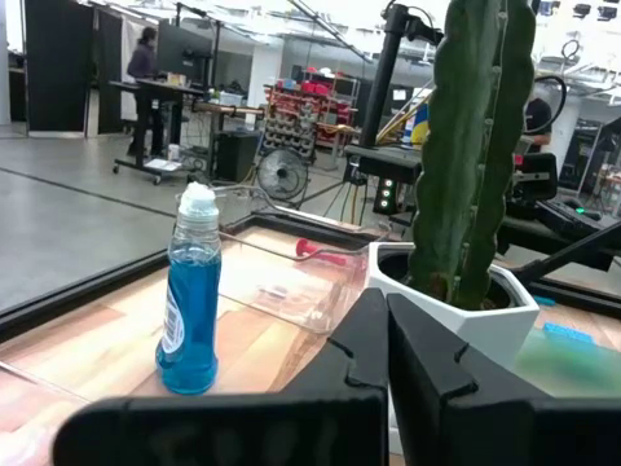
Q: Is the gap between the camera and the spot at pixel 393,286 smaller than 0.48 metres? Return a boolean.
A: True
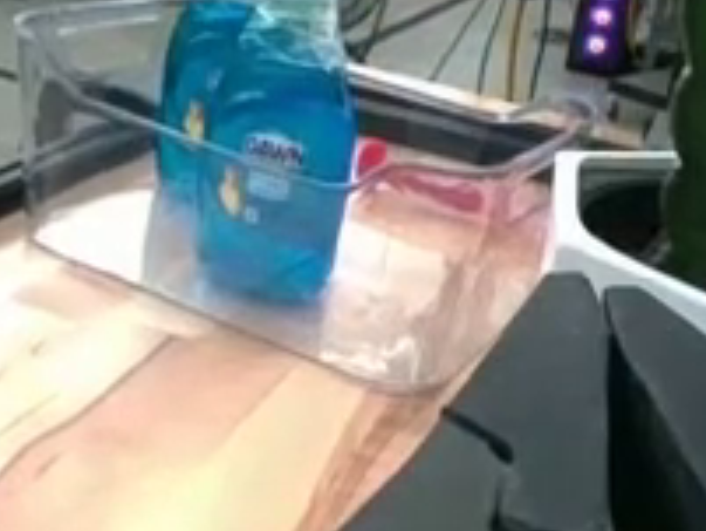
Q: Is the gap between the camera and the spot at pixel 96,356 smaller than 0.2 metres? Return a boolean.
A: False
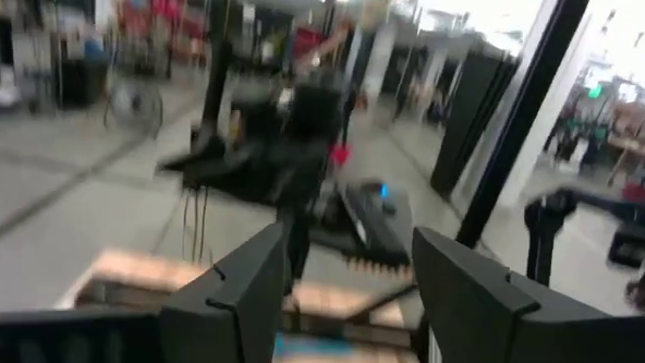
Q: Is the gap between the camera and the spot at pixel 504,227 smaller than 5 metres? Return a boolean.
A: True
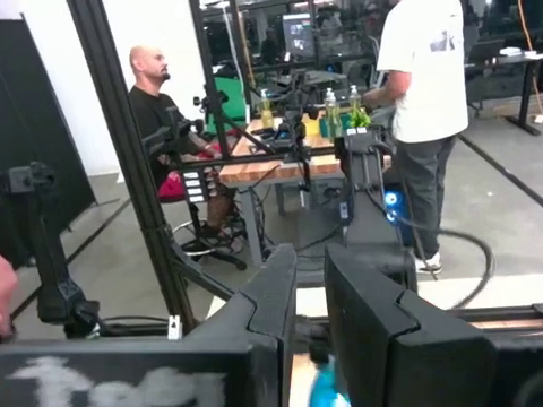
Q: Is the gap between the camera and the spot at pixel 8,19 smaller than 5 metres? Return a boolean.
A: True
